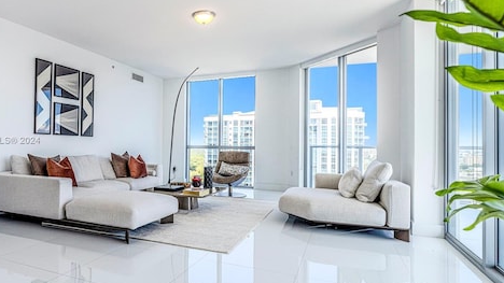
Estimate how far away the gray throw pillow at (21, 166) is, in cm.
403.9
